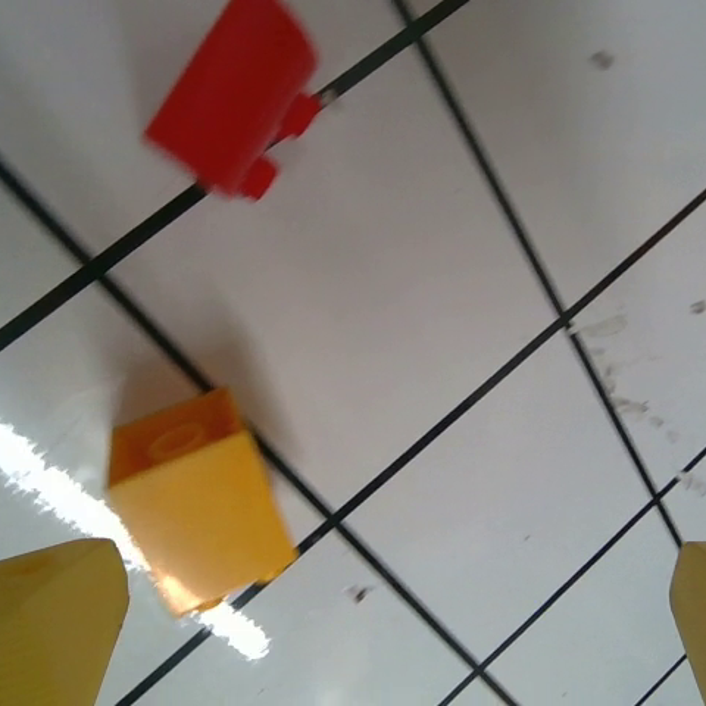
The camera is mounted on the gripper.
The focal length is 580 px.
Using top-left origin pixel coordinates, which of the red lego at pixel (234, 91) or the yellow lego at pixel (203, 502) has the minimum vertical coordinate?
The red lego

Pulling a blind down over this picture from the top, which disappears first: the red lego at pixel (234, 91) or the yellow lego at pixel (203, 502)?
The red lego

Before grasping, the arm should get the red lego at pixel (234, 91) into the image centre. Should the camera yaw left or right?
Left

